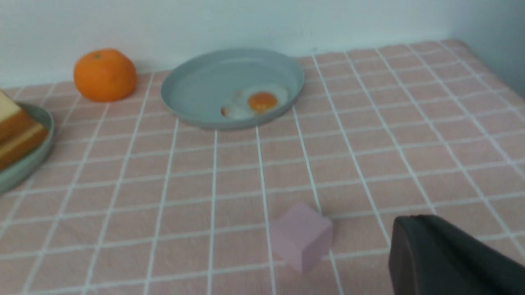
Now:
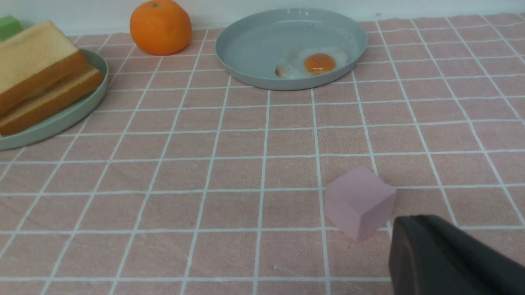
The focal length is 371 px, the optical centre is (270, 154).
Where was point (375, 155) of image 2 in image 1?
[316, 187]
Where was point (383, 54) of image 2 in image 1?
[320, 88]
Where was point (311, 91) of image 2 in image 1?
[256, 128]
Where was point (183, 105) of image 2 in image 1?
[131, 152]
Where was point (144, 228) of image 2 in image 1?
[96, 283]
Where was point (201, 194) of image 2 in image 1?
[151, 242]
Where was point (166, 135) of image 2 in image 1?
[115, 185]
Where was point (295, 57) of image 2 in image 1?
[238, 96]
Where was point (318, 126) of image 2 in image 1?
[263, 163]
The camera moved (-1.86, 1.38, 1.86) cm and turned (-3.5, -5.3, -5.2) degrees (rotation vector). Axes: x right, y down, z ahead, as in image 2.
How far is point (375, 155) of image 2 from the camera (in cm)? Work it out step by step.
Same point in image 1: (316, 187)
Lens distortion: small
Without the rotation = (316, 187) rotated by (3.5, 5.3, 5.2) degrees = (349, 170)
Disparity in x = 349 - 375 = -26 px
Pixels from centre = 349 - 270 = 79 px
Depth = (focal length * move right - pixels from centre * move ahead) / disparity = (371 * (-1.86) - 79 * 1.86) / (-26) = (-690.06 - 146.94) / (-26) = -837 / (-26) = 32.2 cm
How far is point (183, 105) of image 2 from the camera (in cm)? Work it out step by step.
Same point in image 1: (131, 152)
Lens distortion: small
Without the rotation = (131, 152) rotated by (3.5, 5.3, 5.2) degrees = (170, 119)
Disparity in y = 119 - 105 = 14 px
Pixels from centre = 119 - 154 = -35 px
Depth = (focal length * move down - pixels from centre * move ahead) / disparity = (371 * 1.38 - (-35) * 1.86) / 14 = (511.98 - (-65.1)) / 14 = 577.08 / 14 = 41.2 cm
